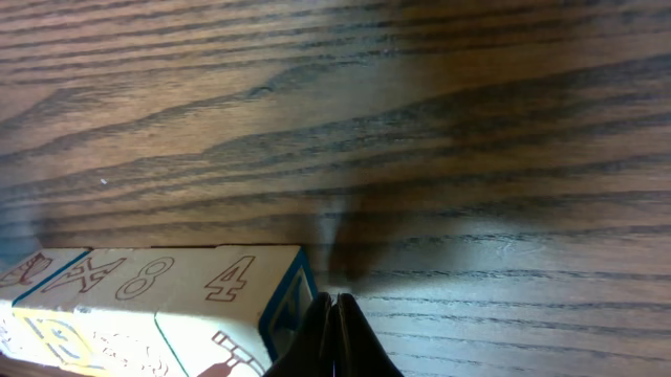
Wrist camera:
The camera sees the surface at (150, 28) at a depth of 8 cm.
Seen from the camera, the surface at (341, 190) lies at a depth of 9 cm.
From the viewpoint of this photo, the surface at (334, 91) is 8 cm away.
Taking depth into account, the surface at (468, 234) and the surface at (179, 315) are 7 cm apart.
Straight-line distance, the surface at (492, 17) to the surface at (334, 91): 3 cm.
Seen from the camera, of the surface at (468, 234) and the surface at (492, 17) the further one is the surface at (468, 234).
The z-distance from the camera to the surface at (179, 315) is 8 cm.
